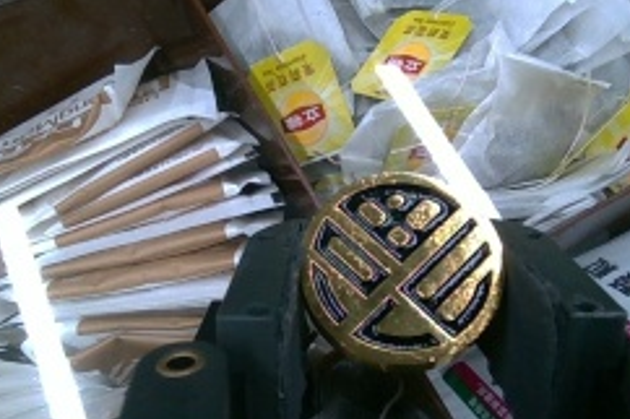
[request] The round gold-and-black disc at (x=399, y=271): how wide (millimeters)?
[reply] To grasp the round gold-and-black disc at (x=399, y=271), the gripper must open about 32 millimeters.
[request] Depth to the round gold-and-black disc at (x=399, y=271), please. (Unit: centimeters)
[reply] The depth of the round gold-and-black disc at (x=399, y=271) is 8.9 centimeters.
